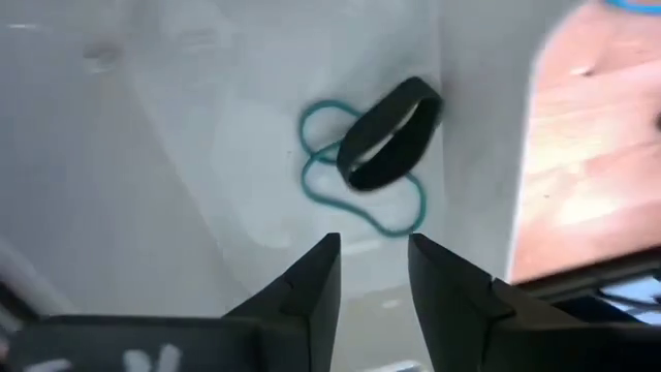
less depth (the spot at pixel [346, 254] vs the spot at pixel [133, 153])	The spot at pixel [133, 153]
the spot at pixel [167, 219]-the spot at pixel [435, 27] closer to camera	The spot at pixel [435, 27]
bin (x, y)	[156, 155]
